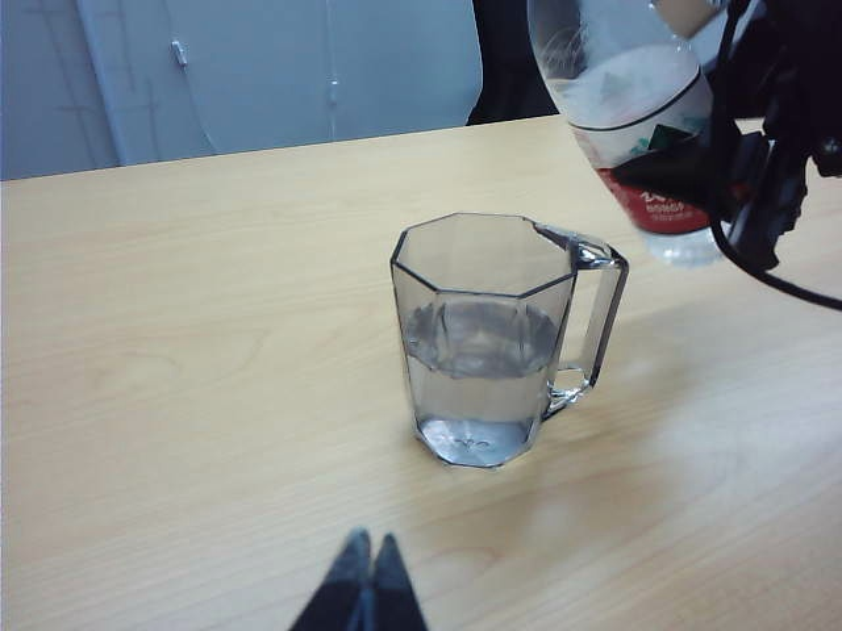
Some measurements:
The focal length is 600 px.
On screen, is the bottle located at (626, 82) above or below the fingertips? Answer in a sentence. In the picture, the bottle located at (626, 82) is above the fingertips.
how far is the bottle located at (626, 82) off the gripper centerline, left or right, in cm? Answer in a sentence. Laterally, the bottle located at (626, 82) lies away from the gripper tips by 9.6 cm to the right.
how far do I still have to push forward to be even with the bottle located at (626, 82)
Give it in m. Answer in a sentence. The approach-axis offset between the TCP and the bottle located at (626, 82) is 0.228 m.
